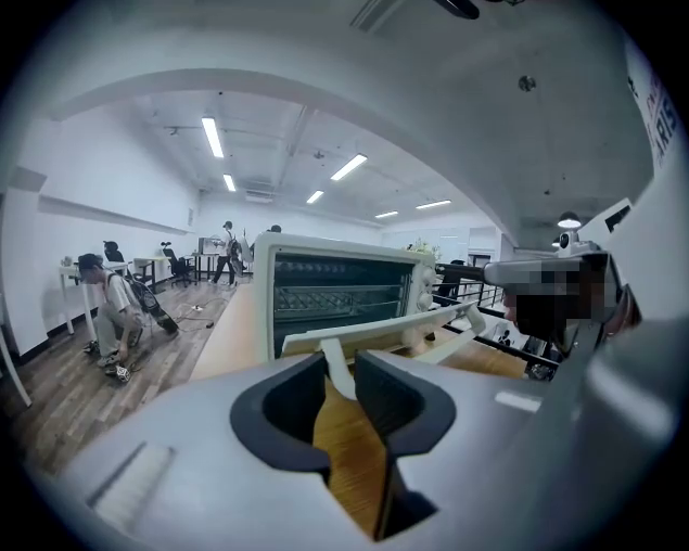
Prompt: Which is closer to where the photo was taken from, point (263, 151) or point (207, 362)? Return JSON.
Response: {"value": "point (207, 362)"}

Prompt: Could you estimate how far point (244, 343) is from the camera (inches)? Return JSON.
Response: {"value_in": 15.3}

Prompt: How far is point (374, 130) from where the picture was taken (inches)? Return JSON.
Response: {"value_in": 44.8}

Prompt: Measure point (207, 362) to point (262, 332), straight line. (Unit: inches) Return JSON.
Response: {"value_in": 8.4}

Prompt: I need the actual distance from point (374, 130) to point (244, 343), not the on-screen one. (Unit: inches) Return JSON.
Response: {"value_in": 67.6}

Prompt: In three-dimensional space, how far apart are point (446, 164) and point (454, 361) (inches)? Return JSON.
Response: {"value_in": 79.0}

